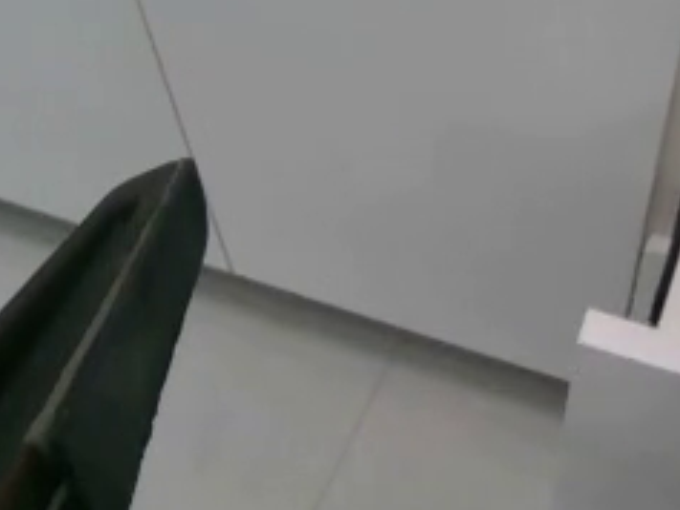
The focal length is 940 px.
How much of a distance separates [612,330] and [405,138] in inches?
13.10

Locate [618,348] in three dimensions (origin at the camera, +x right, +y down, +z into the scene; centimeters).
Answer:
(11.0, 3.7, 37.1)

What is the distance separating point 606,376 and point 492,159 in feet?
0.982

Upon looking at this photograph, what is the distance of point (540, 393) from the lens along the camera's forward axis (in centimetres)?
94.3

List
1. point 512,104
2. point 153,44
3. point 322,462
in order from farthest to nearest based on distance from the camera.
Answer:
point 322,462, point 153,44, point 512,104

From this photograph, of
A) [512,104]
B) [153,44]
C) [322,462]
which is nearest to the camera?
[512,104]

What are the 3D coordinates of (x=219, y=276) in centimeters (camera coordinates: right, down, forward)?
(-13.0, 2.1, 107.0)

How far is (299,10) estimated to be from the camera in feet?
2.089

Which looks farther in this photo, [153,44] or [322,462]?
[322,462]

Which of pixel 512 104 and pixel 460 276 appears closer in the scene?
pixel 512 104

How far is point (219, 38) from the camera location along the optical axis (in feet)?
2.284

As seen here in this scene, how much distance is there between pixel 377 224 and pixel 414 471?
27.2 cm

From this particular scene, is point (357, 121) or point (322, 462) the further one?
point (322, 462)

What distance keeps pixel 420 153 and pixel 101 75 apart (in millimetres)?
274

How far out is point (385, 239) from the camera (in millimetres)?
787

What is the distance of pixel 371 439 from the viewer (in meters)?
0.943

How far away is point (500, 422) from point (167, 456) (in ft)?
1.053

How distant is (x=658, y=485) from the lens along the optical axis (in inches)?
16.84

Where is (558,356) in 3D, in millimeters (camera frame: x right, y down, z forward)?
(183, 86, 802)

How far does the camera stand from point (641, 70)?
1.791 feet

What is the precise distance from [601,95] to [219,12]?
0.890 feet

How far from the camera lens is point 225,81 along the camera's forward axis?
2.384 ft

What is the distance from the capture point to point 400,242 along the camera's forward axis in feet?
2.565
